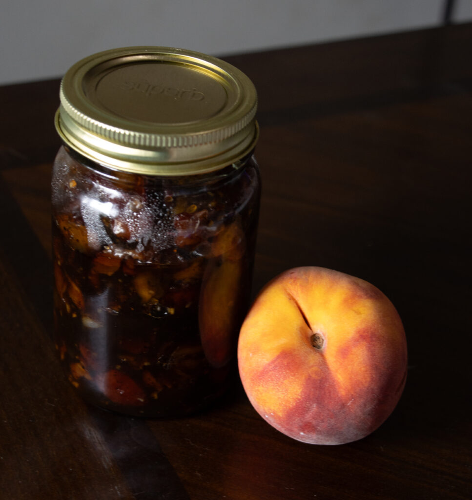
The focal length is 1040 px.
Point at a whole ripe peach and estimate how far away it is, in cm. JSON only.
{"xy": [323, 355], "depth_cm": 40.1}
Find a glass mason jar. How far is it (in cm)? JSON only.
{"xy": [154, 227], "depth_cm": 38.9}
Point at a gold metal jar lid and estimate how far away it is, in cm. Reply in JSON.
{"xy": [157, 111], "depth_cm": 38.5}
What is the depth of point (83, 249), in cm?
40.1
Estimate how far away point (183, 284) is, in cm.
40.1
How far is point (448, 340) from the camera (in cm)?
48.0
